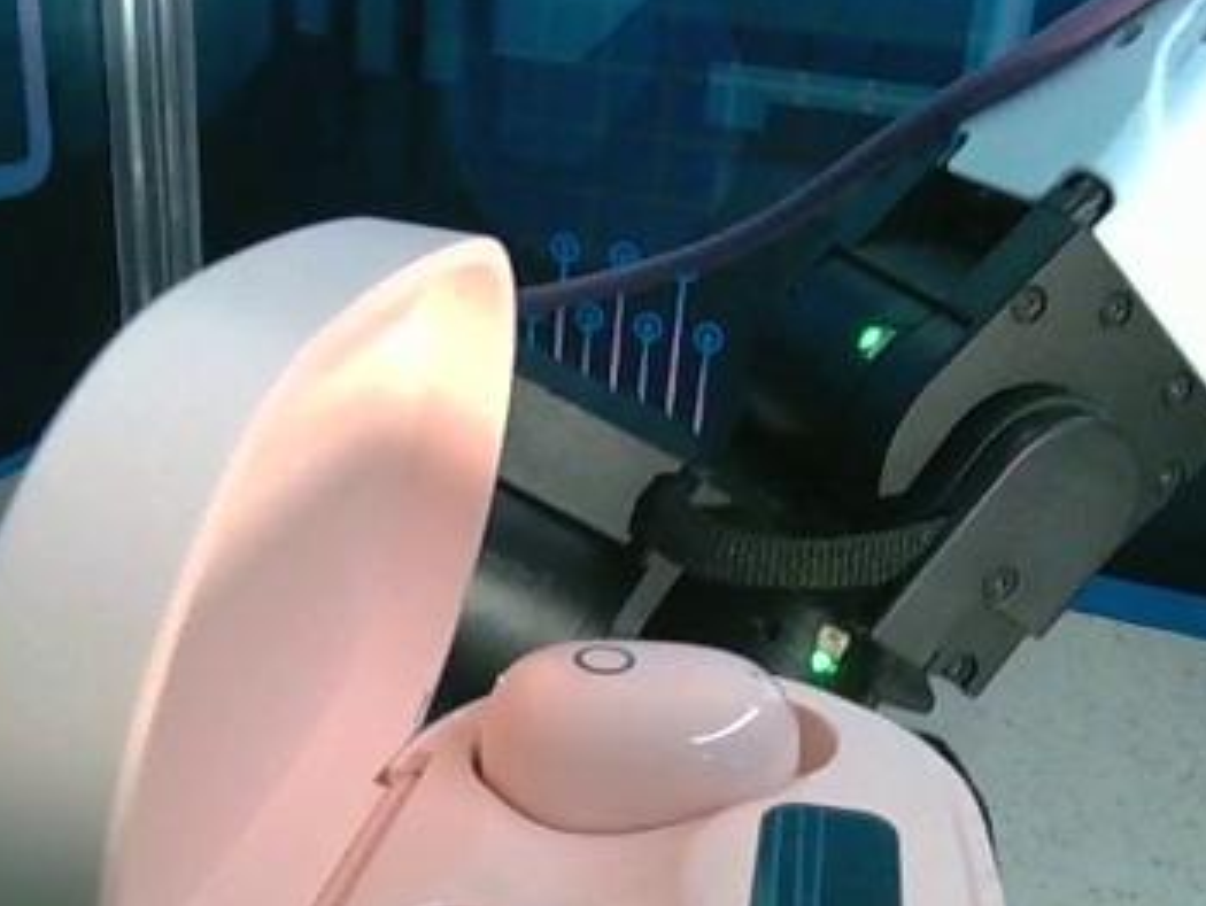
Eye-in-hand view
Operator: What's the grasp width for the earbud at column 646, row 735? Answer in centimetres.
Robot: Close to 2.1 centimetres.
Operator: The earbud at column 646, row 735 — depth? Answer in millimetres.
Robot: Close to 85 millimetres.
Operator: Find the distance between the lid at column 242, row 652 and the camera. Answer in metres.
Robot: The depth is 0.079 metres.
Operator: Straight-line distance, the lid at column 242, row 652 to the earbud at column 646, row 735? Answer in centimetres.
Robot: 2.5 centimetres or so.
